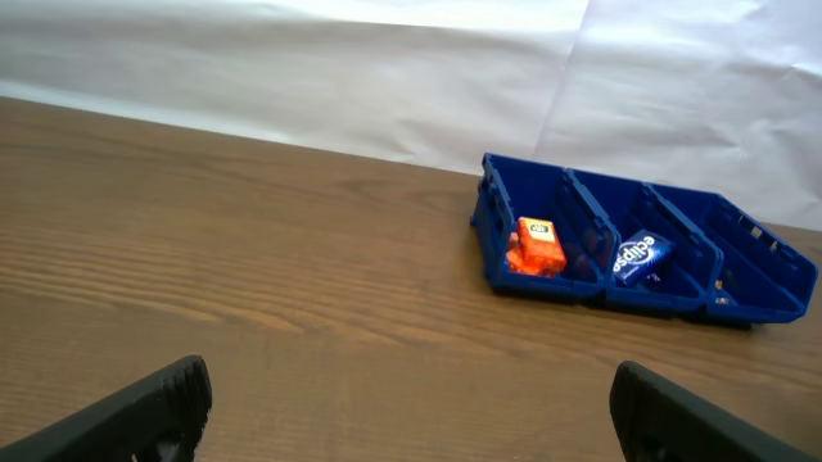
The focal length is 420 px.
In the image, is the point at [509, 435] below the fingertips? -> Yes.
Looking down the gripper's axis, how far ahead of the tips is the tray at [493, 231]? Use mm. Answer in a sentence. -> Moving straight along its axis, the tool tip reaches the level of the tray at [493, 231] after 303 mm.
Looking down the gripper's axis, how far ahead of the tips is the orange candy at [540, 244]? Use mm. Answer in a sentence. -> Moving straight along its axis, the tool tip reaches the level of the orange candy at [540, 244] after 285 mm.
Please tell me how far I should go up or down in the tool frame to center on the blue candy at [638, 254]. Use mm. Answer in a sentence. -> The up/down offset of the blue candy at [638, 254] from the tool axis, in the end effector's frame, is 126 mm down.
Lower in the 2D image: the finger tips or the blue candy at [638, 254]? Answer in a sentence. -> The finger tips are lower in the 2D image.
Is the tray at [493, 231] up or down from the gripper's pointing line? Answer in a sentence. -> To aim directly at the tray at [493, 231], the end effector must shift, in its own frame, down.
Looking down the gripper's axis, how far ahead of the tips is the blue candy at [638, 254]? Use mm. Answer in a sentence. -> Moving straight along its axis, the tool tip reaches the level of the blue candy at [638, 254] after 294 mm.
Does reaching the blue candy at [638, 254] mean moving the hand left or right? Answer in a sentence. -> From the hand's current position, the blue candy at [638, 254] is to the right.
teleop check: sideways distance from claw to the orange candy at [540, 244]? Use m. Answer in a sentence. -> Lining my fingers up with the orange candy at [540, 244] takes a sideways move of 0.113 m right.
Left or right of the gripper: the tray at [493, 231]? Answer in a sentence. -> The tray at [493, 231] is positioned to the gripper's right.
